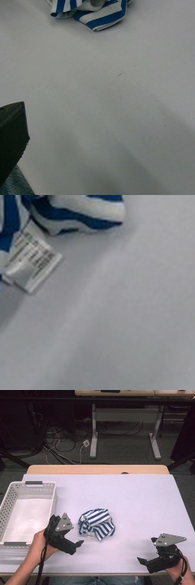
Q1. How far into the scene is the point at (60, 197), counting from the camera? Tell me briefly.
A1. Roughly 18.7 cm.

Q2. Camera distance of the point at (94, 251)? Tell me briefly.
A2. Approximately 20.9 cm.

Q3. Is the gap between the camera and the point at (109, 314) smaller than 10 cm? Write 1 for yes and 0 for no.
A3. 0

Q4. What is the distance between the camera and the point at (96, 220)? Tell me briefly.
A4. 20.1 cm or so.

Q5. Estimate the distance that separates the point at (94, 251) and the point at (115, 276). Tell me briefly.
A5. About 1.6 cm, straight-line.

